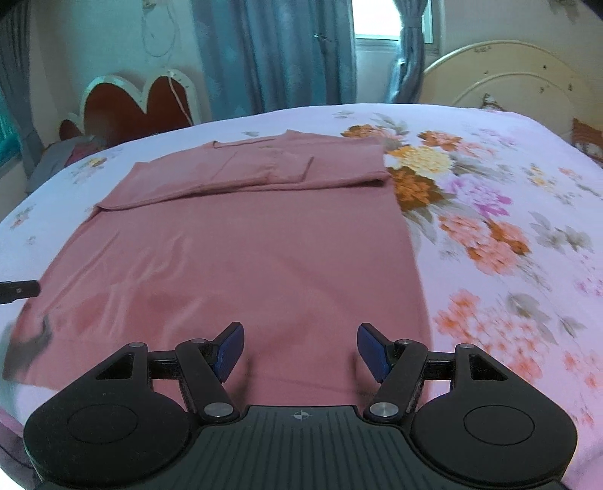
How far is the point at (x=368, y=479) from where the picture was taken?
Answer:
Approximately 3.7 cm.
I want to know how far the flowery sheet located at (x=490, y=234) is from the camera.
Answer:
Approximately 27.0 cm.
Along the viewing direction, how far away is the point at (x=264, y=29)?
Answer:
Approximately 110.0 cm.
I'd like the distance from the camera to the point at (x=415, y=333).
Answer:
Approximately 19.5 cm.
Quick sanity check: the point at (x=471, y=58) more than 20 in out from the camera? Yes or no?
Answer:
Yes.
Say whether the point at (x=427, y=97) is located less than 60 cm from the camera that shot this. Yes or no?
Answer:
No.
